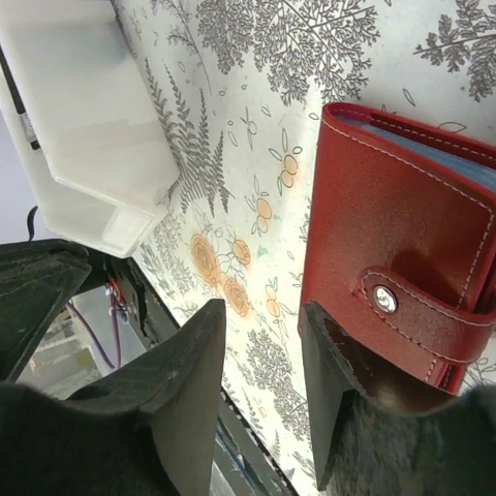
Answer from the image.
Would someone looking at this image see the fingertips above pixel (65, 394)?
yes

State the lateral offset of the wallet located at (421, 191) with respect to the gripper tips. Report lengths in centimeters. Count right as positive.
+4.5

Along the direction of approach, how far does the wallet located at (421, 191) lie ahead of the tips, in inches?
0.6

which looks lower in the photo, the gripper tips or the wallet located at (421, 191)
the gripper tips

